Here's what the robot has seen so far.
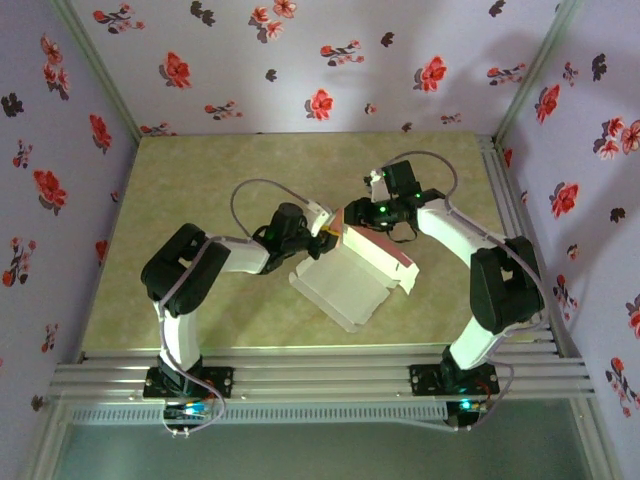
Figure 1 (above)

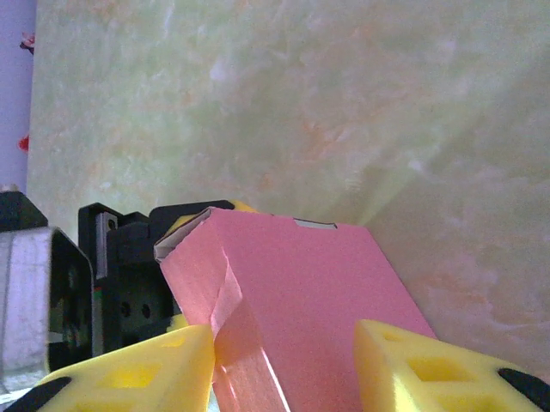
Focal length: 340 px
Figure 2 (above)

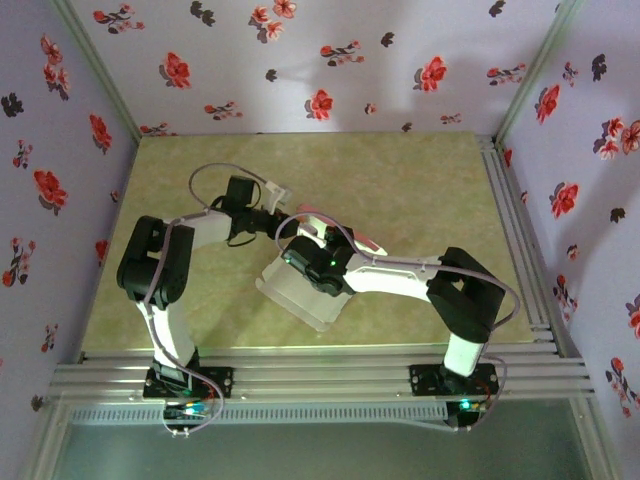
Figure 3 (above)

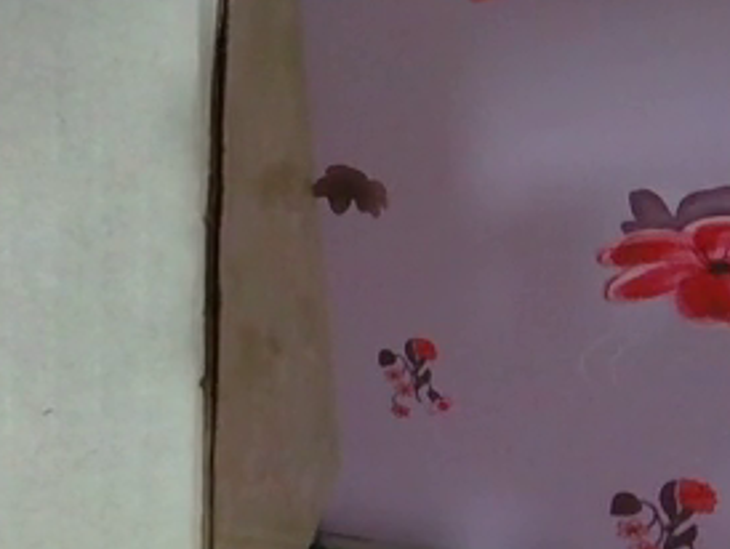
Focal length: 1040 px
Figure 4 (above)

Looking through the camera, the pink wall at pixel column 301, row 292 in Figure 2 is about 109 mm away.
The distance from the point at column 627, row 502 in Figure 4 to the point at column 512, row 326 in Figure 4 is 155 mm.
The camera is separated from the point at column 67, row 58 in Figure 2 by 475 mm.
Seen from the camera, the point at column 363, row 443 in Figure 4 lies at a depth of 719 mm.
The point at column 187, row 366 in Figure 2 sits 70 mm from the camera.
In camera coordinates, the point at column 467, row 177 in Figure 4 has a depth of 580 mm.
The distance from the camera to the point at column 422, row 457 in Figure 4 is 715 mm.
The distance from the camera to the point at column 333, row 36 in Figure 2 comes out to 213 mm.
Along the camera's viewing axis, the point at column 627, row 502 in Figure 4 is 693 mm out.
